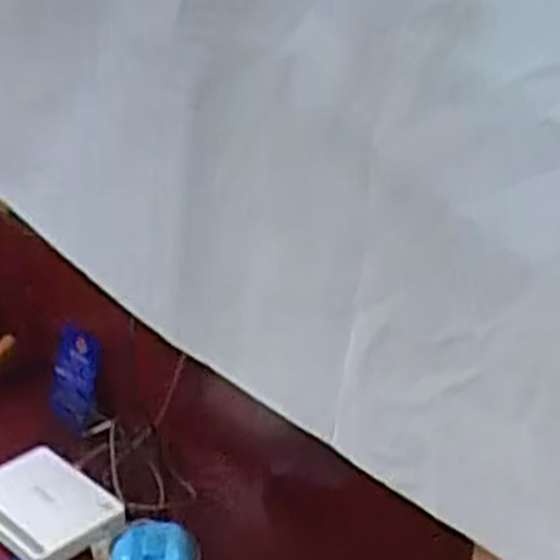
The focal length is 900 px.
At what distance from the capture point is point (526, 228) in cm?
61.2

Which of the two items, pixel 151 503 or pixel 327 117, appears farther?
pixel 151 503

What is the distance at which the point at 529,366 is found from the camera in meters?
0.63

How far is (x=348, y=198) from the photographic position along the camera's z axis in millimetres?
1264

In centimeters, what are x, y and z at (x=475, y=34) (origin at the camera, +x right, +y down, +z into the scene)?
(13.6, -17.0, 63.0)

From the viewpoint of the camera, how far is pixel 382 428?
749 millimetres

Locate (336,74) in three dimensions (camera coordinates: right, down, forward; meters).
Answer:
(0.057, -0.204, 0.909)

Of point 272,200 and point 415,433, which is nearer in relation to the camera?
point 415,433

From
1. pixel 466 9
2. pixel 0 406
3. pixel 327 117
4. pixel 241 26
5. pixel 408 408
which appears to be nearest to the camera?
pixel 466 9

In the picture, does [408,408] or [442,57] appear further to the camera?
[408,408]

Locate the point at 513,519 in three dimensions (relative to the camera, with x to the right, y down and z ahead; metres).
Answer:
(0.179, 0.184, 0.673)

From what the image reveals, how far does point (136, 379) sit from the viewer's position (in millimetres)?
1474

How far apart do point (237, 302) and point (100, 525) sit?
0.66m

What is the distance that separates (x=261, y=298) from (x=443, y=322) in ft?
3.62

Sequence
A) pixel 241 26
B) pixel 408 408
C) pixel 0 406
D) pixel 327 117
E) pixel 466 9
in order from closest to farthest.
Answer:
1. pixel 466 9
2. pixel 408 408
3. pixel 241 26
4. pixel 327 117
5. pixel 0 406

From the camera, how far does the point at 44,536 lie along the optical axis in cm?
122.5

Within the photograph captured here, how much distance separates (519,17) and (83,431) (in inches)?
40.93

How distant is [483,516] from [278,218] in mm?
832

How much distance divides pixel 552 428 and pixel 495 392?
0.163 feet

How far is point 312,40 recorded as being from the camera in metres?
0.82

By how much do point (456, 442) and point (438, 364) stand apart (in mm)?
69

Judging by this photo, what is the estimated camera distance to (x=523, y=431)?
0.65 m

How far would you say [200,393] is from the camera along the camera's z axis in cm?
127.5
